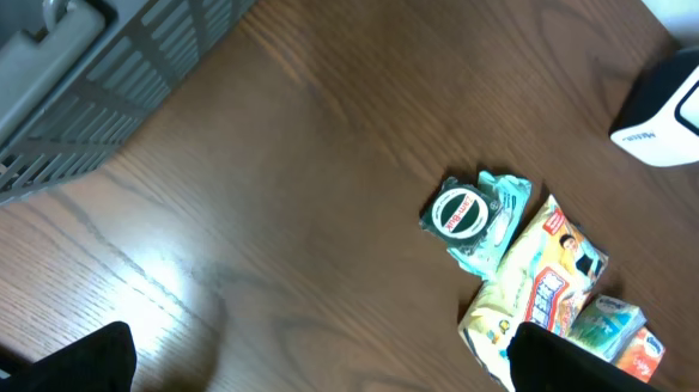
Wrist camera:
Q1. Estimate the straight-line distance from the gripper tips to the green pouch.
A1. 34.9 centimeters.

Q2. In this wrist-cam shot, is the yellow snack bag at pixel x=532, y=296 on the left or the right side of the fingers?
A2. Right.

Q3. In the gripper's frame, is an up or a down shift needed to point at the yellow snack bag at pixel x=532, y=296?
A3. Down.

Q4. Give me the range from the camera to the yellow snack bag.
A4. 42.9 centimeters.

